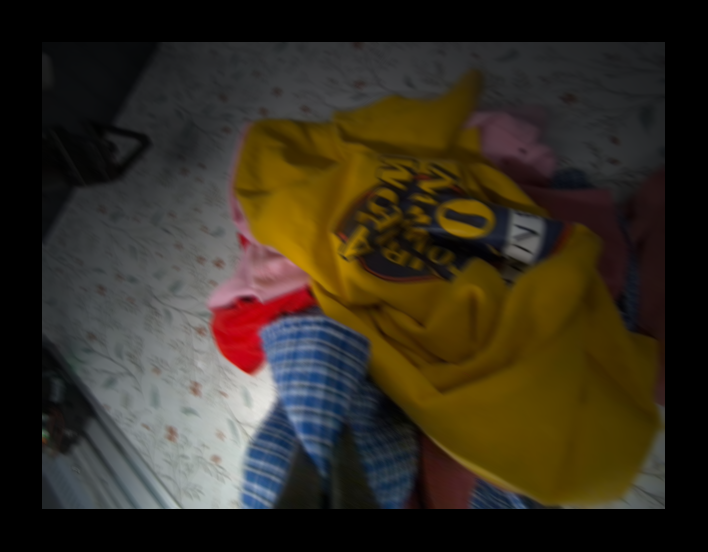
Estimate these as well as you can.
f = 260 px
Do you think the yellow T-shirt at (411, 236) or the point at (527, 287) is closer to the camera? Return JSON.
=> {"value": "point at (527, 287)"}
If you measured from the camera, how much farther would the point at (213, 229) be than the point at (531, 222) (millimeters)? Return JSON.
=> {"value_mm": 230}
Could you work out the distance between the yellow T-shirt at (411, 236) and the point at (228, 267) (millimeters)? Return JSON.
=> {"value_mm": 299}
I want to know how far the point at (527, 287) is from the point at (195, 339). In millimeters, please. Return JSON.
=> {"value_mm": 394}
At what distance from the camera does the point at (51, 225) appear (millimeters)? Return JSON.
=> {"value_mm": 521}
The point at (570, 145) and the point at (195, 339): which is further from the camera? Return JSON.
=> {"value": "point at (195, 339)"}
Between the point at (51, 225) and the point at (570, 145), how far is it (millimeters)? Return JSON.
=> {"value_mm": 940}
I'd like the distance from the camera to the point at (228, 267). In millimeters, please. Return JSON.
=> {"value_mm": 376}
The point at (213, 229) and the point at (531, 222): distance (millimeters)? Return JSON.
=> {"value_mm": 405}
